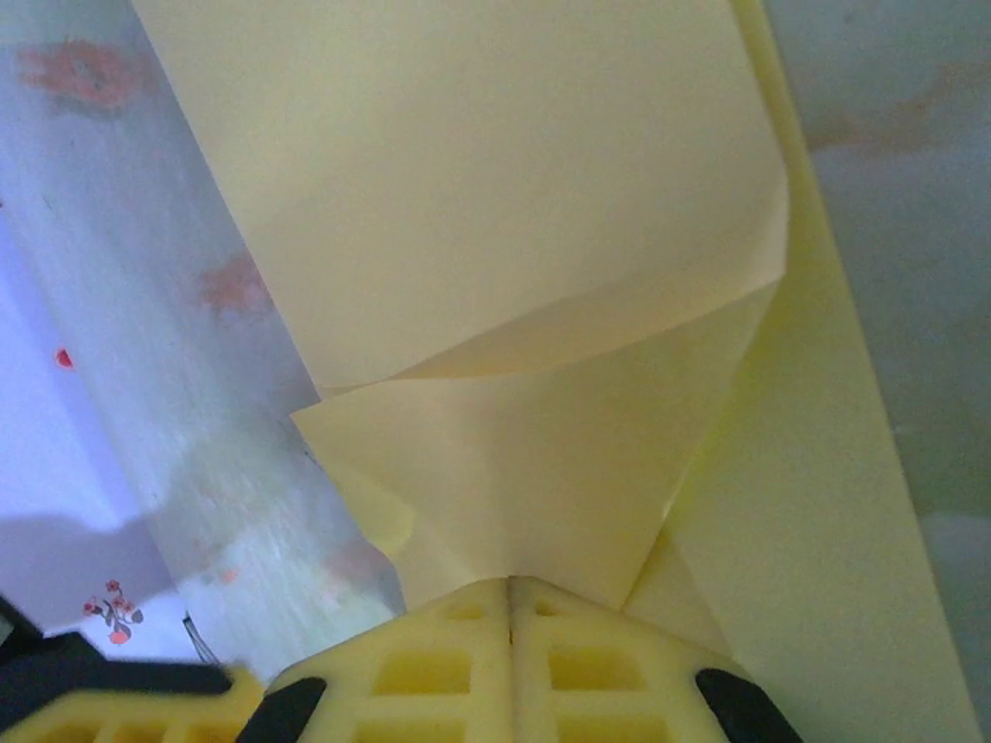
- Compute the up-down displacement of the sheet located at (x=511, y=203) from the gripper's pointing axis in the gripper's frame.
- In the wrist camera image, the vertical offset of the sheet located at (x=511, y=203) from the gripper's pointing line is 6 cm up.
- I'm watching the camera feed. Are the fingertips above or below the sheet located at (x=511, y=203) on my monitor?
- In the photo, the fingertips are below the sheet located at (x=511, y=203).
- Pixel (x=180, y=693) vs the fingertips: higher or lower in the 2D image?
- In the 2D image, pixel (x=180, y=693) appears lower than the fingertips.
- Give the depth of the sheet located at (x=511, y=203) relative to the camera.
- From where the picture was taken, the sheet located at (x=511, y=203) is about 7 cm away.
